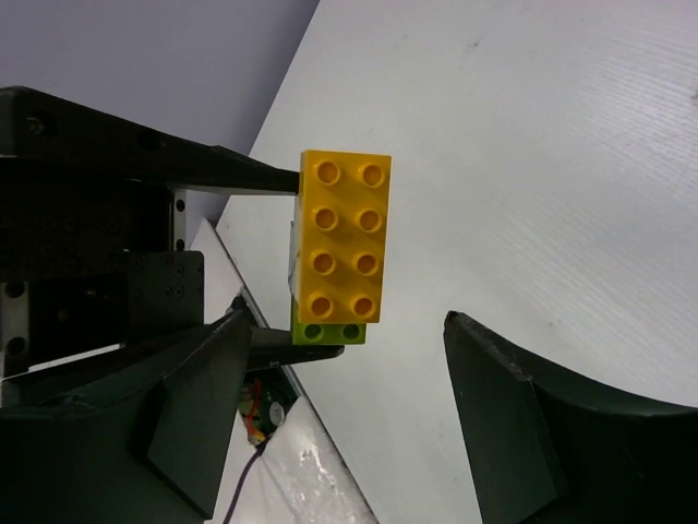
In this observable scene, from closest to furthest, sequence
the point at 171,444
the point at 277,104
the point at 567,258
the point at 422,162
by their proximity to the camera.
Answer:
the point at 171,444 < the point at 567,258 < the point at 422,162 < the point at 277,104

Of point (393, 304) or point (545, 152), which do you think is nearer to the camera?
point (545, 152)

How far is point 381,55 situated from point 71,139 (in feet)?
1.38

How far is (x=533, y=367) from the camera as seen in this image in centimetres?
9.1

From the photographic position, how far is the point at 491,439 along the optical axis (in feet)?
0.33

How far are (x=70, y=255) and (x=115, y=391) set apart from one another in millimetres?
99

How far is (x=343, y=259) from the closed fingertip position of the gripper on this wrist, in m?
0.02

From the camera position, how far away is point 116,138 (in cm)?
14.9

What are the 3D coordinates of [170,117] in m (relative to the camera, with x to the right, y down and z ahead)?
(-0.253, -0.207, 0.620)

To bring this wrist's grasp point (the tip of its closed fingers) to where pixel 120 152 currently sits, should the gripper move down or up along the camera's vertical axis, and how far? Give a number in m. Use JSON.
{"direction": "up", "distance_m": 0.059}

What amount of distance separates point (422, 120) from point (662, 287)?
0.848 feet

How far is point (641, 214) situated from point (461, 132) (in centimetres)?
16.9

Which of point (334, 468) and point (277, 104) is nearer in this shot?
point (334, 468)

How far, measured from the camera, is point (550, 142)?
1.110 ft

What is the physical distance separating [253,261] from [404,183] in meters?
0.29

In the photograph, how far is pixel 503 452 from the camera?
92 millimetres

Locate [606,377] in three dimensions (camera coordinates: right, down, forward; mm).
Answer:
(181, 81, 293)

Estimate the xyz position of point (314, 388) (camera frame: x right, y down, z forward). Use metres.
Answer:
(-0.036, 0.151, 0.509)

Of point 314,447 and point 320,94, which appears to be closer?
point 314,447

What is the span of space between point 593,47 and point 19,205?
376 millimetres

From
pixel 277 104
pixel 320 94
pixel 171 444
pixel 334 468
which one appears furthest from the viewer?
pixel 277 104

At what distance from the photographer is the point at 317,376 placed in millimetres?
508

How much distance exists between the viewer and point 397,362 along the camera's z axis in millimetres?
425

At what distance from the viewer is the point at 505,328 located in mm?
349

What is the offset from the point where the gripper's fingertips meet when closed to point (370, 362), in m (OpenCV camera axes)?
(0.026, 0.087, 0.302)

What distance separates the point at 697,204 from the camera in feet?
0.88

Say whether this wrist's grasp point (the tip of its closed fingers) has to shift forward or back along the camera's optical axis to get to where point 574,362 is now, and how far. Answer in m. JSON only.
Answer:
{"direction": "forward", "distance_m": 0.160}
